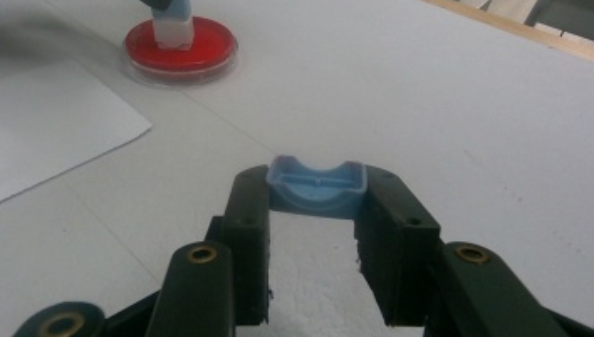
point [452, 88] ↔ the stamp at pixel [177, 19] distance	20.2 cm
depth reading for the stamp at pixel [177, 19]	23.4 cm
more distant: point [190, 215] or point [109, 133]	point [109, 133]
